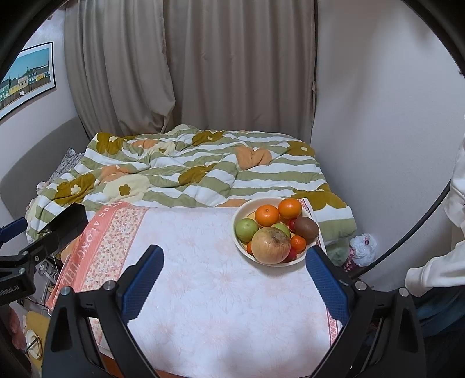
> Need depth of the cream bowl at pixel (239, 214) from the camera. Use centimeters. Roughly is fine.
43 cm.
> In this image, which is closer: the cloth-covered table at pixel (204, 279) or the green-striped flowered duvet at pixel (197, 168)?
The cloth-covered table.
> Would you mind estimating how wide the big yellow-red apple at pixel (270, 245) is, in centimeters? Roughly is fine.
7 cm.
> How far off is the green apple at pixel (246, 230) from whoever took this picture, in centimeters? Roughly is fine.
37 cm.
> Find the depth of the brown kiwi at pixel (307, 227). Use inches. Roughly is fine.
14 in.
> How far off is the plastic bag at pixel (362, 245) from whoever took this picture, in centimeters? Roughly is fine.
65 cm.
